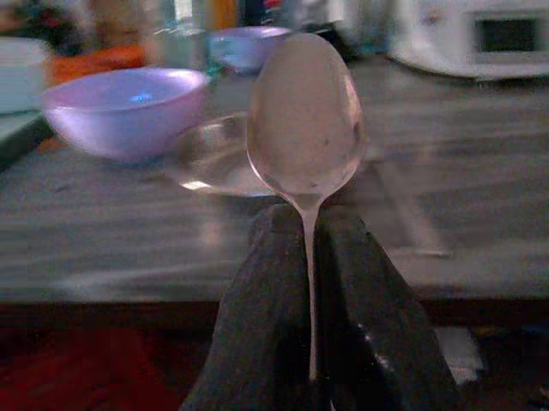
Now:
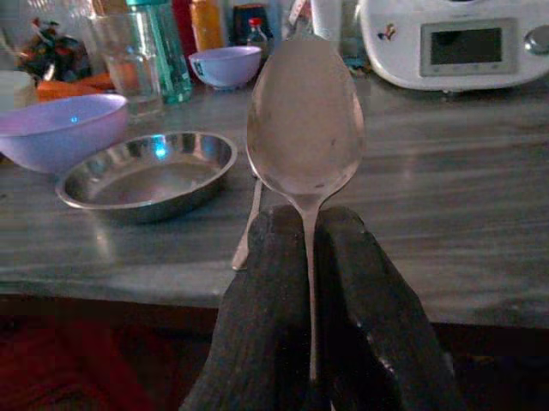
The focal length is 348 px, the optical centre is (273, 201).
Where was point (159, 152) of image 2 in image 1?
hidden
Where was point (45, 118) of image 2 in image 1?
[97, 95]
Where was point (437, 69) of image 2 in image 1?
[485, 56]
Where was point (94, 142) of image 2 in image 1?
[177, 122]
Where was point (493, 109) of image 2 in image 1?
[547, 96]
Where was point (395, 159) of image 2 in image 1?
[493, 143]
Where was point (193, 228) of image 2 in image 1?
hidden
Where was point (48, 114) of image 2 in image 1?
[99, 90]
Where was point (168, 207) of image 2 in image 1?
hidden
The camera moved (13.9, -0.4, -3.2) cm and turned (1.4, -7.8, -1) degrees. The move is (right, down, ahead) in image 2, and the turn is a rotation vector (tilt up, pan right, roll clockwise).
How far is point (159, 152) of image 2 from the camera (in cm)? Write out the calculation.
Same point in image 1: hidden, so can't triangulate
Estimated depth ~ 36.2 cm
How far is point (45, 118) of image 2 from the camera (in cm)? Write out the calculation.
Same point in image 1: (97, 95)
Lens distortion: small
With the camera's turn undone = (97, 95) rotated by (-1.4, 7.8, 1) degrees = (156, 107)
Parallax in x = 156 - 45 = 111 px
Pixels from centre = 156 - 273 = -117 px
Depth = (focal length * move right - pixels from centre * move ahead) / parallax = (348 * 13.9 - (-117) * (-3.2)) / 111 = (4837.2 - 374.4) / 111 = 4462.8 / 111 = 40.2 cm
